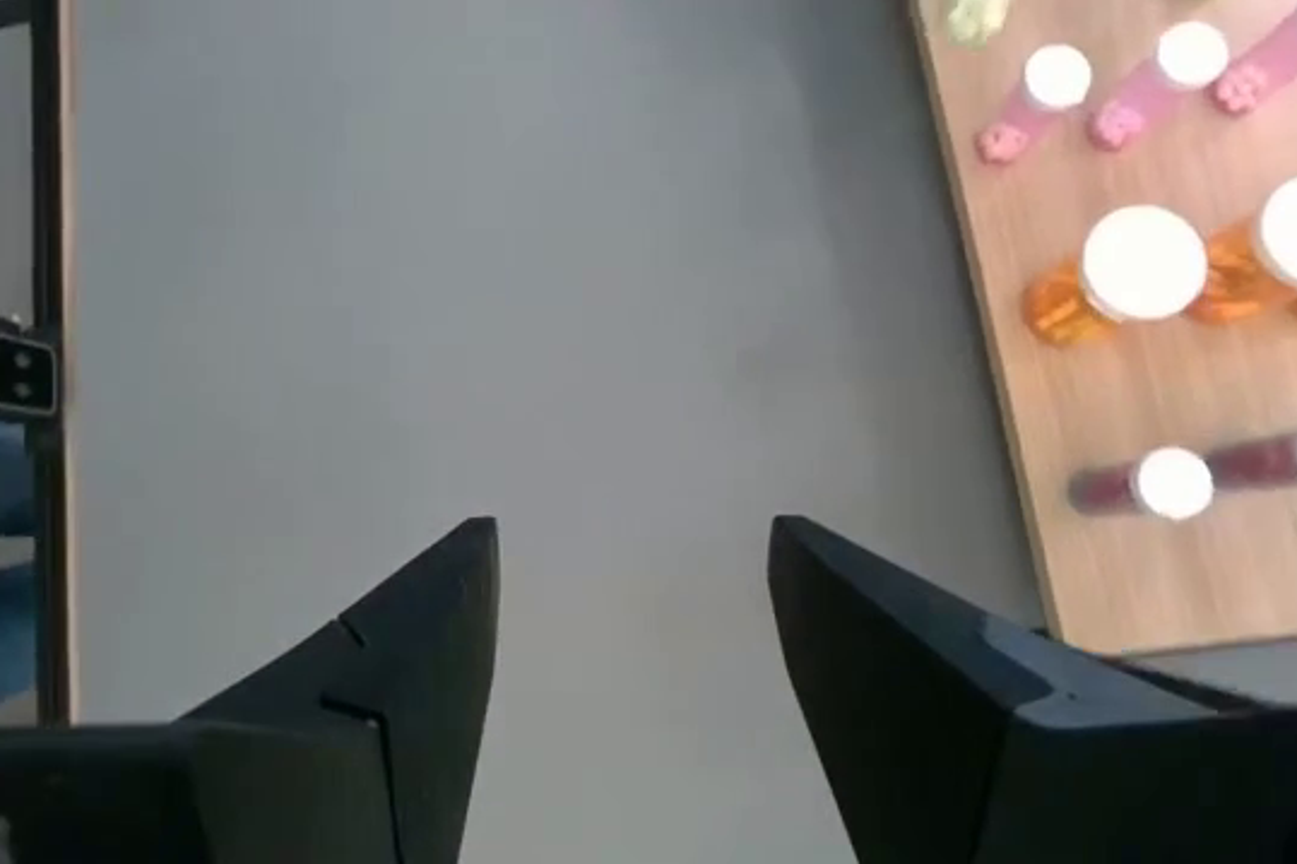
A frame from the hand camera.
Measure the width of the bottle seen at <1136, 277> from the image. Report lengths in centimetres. 4.2 cm
